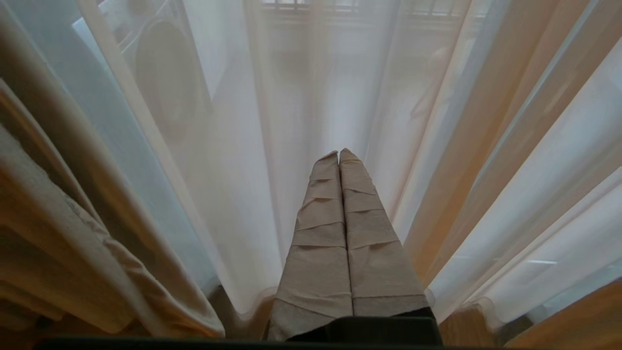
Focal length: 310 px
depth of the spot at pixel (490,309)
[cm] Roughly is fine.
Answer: Approximately 108 centimetres
